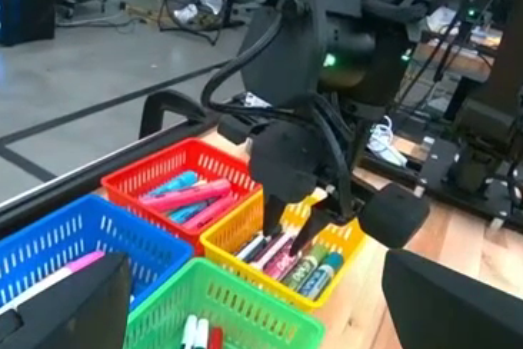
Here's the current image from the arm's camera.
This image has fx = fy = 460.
> Please identify whether the red marker at (x=215, y=338) or the yellow basket at (x=237, y=226) is farther from the gripper's fingertips.
The yellow basket
> Assess: does a 20 inches forward motion of the gripper leave the fingertips short of the red basket at (x=193, y=155)? Answer yes or no.
No
> Toward which side of the frame must the yellow basket at (x=237, y=226) be moved to get to the blue basket at (x=92, y=226)? Say left or right.
Left
> Based on the image, should the gripper go right or left to line up with the red basket at (x=193, y=155)?
Left
> On screen, relative to the red basket at (x=193, y=155), is the red marker at (x=215, y=338) up or down?
Down
